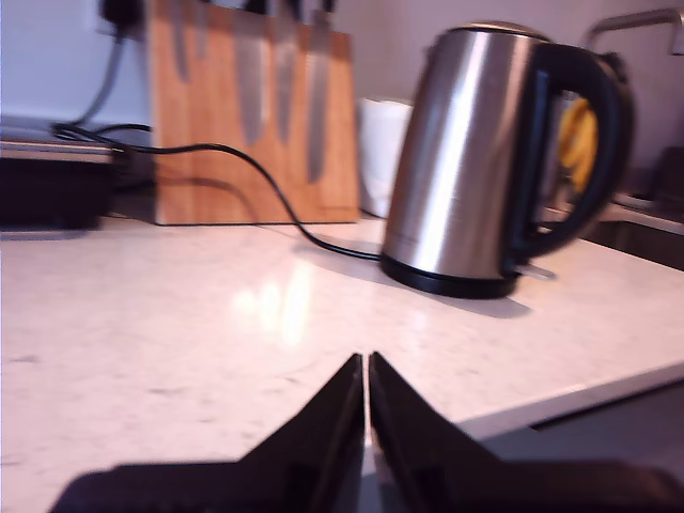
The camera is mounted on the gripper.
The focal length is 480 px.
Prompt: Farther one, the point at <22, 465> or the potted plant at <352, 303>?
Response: Not in view.

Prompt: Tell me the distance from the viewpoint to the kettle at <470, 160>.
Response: 42.9 cm.

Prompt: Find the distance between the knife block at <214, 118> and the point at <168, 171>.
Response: 9.1 cm.

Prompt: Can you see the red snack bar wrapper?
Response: No.

